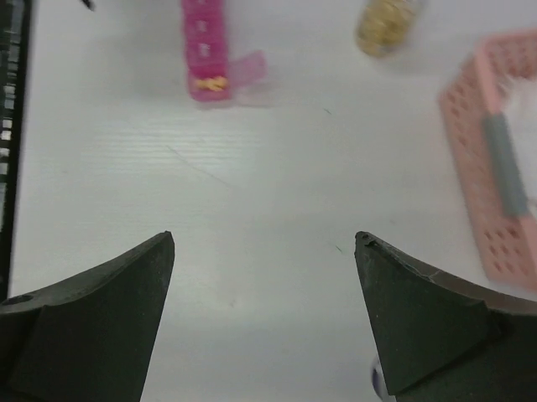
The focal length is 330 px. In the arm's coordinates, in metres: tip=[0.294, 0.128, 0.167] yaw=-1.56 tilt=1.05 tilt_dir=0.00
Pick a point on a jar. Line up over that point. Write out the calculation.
Jar: pixel (387, 21)
Going straight down, the gripper lands at: (259, 247)
Error right in the image ~ 0.113 m
Error up in the image ~ 0.202 m
Image right, in the arm's axes = (cos(yaw), sin(yaw)) = (cos(-1.56), sin(-1.56)) = (0.011, -1.000)
Image up, in the arm's axes = (-sin(yaw), cos(yaw)) = (1.000, 0.011)
Move = error right * image right + error up * image up = 0.113 * (0.011, -1.000) + 0.202 * (1.000, 0.011) = (0.203, -0.111) m
Target = tip + move = (0.294, 0.128) + (0.203, -0.111) = (0.497, 0.017) m
Distance to move = sqrt(0.203**2 + (-0.111)**2) = 0.231 m
Already lined up (within 0.02 m)? 0.231 >= 0.02, so no
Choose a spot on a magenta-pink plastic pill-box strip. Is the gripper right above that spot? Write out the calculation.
Magenta-pink plastic pill-box strip: pixel (204, 27)
Going straight down, the gripper lands at: (259, 247)
Error right in the image ~ -0.056 m
Error up in the image ~ 0.214 m
Image right, in the arm's axes = (cos(yaw), sin(yaw)) = (cos(-1.56), sin(-1.56)) = (0.011, -1.000)
Image up, in the arm's axes = (-sin(yaw), cos(yaw)) = (1.000, 0.011)
Move = error right * image right + error up * image up = -0.056 * (0.011, -1.000) + 0.214 * (1.000, 0.011) = (0.213, 0.058) m
Target = tip + move = (0.294, 0.128) + (0.213, 0.058) = (0.507, 0.186) m
Distance to move = sqrt(0.213**2 + 0.058**2) = 0.221 m
Lined up (within 0.02 m)? 0.221 >= 0.02, so no
